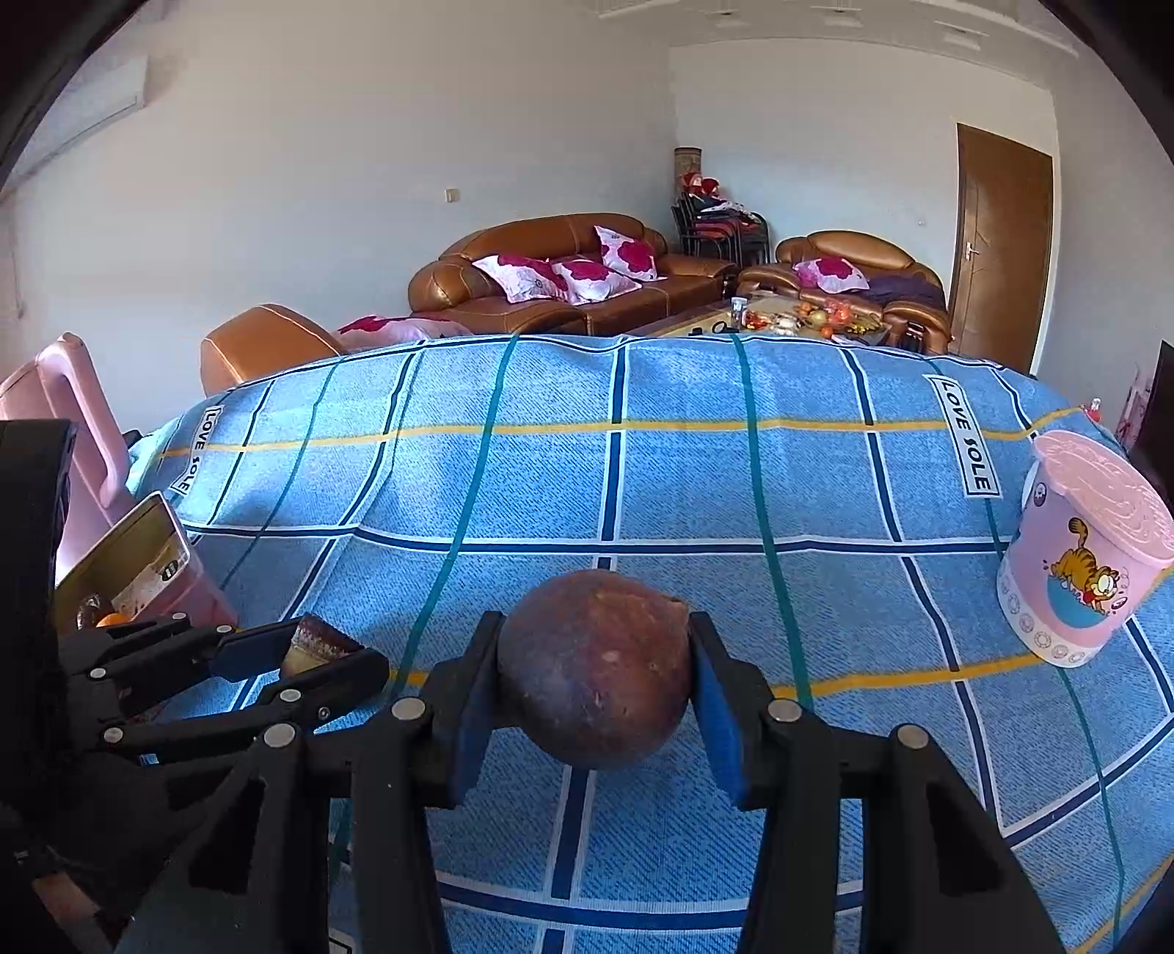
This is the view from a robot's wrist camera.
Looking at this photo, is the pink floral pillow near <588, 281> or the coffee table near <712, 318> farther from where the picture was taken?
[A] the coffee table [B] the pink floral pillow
B
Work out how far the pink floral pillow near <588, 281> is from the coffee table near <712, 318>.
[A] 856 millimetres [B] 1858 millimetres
A
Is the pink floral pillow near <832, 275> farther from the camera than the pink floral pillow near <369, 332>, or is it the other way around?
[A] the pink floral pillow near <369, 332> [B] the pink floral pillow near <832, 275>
B
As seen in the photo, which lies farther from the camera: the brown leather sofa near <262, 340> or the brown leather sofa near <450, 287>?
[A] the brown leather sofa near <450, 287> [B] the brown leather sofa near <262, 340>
A
